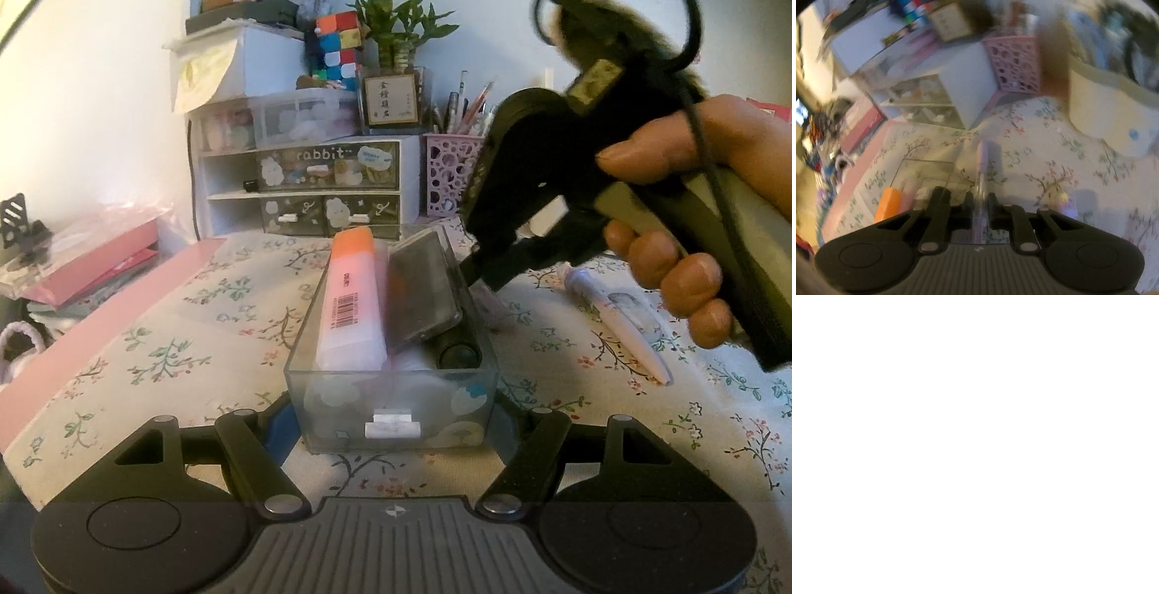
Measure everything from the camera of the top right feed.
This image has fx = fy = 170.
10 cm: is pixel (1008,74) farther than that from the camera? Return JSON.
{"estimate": true}
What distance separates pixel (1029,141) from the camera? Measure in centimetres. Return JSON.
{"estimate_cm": 19.1}
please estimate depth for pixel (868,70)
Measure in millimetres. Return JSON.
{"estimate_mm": 180}
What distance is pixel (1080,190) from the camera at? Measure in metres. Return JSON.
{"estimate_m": 0.139}
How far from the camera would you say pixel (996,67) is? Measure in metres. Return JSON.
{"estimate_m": 0.228}
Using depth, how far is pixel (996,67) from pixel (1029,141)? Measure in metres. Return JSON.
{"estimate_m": 0.127}
